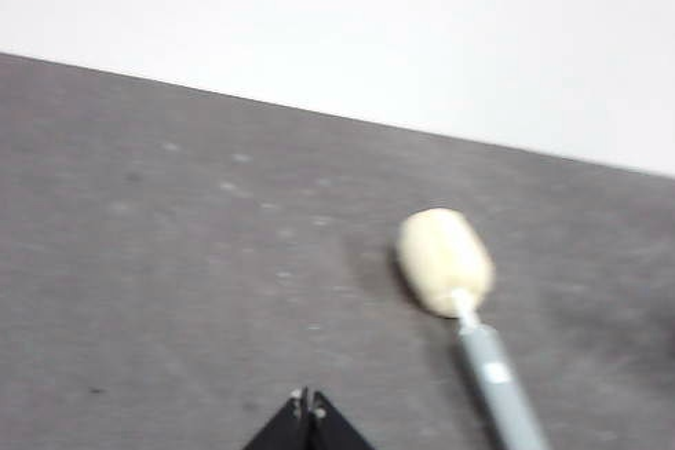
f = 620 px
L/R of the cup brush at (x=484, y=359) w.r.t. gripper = right
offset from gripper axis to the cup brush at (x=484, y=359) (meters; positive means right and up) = [0.10, -0.09]
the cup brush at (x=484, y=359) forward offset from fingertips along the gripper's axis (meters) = 0.21
